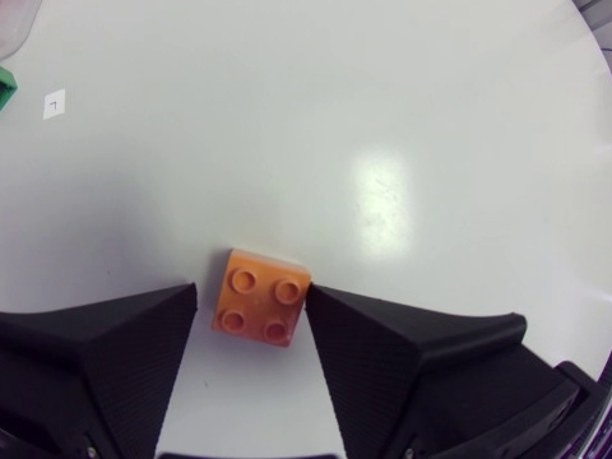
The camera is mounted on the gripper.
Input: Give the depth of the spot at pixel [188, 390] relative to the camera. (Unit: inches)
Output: 4.7 inches
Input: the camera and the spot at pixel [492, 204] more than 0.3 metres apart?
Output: no
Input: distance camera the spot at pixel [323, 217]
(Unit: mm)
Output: 126 millimetres
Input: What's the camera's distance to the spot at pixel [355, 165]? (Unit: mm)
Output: 128 millimetres
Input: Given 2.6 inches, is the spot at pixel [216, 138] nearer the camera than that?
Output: no
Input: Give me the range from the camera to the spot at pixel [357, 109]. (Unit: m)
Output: 0.127 metres
